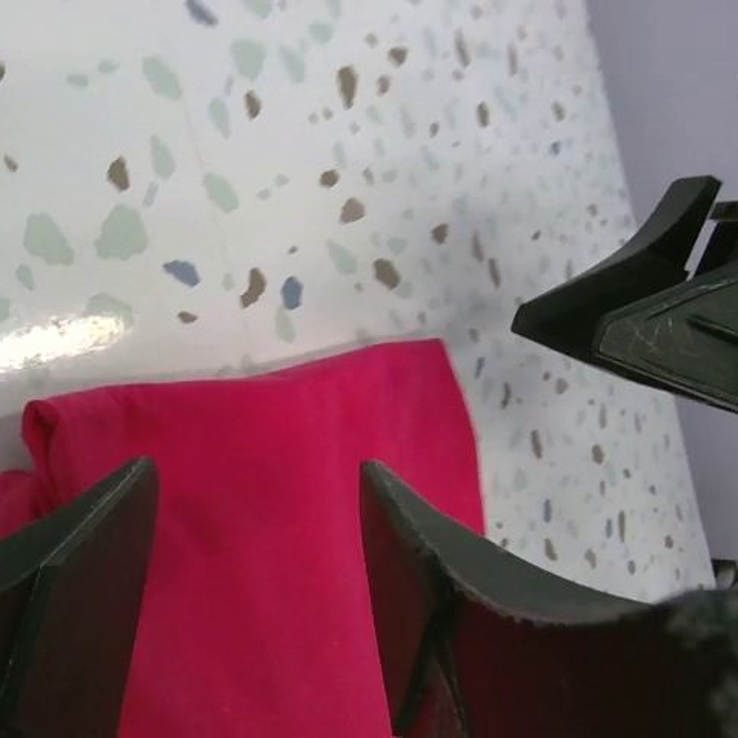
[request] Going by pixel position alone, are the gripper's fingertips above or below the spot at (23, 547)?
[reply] above
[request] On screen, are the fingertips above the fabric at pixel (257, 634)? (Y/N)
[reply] Y
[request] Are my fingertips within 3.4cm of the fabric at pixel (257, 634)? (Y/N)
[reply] N
